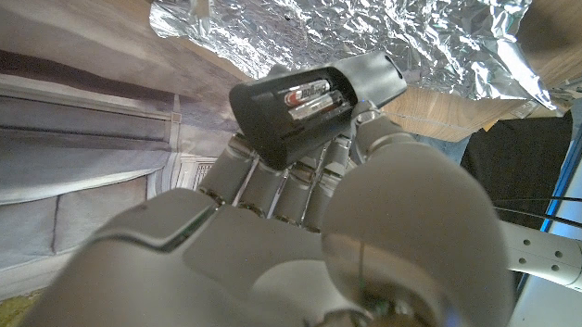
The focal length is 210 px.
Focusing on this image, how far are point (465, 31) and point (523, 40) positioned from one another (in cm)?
5.6

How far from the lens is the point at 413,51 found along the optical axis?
0.25 meters

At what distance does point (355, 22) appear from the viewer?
24.1cm

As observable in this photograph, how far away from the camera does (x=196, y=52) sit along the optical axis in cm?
60.0

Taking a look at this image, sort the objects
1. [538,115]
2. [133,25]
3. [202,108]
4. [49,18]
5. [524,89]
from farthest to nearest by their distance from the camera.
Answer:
[538,115] → [202,108] → [133,25] → [49,18] → [524,89]

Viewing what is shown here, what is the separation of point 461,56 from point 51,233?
30.24 inches

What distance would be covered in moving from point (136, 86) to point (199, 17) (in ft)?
0.94

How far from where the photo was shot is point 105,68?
455 mm

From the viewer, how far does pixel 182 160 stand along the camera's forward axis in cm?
62.6

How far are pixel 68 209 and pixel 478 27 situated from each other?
2.390 feet

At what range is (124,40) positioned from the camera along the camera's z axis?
473 mm

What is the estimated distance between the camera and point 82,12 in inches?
16.28

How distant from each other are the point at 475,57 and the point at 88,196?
71.6 centimetres

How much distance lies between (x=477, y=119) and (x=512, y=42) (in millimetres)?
322

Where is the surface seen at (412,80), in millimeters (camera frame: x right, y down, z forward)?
(170, -107, 287)

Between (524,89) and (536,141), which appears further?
(536,141)

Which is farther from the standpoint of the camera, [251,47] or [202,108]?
[202,108]

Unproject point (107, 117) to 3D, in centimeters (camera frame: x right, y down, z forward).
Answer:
(-40.2, -9.3, 46.6)

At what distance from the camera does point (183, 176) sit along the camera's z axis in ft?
2.13

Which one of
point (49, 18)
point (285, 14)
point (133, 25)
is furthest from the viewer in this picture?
point (133, 25)

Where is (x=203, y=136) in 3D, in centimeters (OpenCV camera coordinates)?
(-28.0, -7.8, 66.9)

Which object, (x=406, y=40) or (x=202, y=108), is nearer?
(x=406, y=40)

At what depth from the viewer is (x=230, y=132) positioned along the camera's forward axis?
0.77 meters
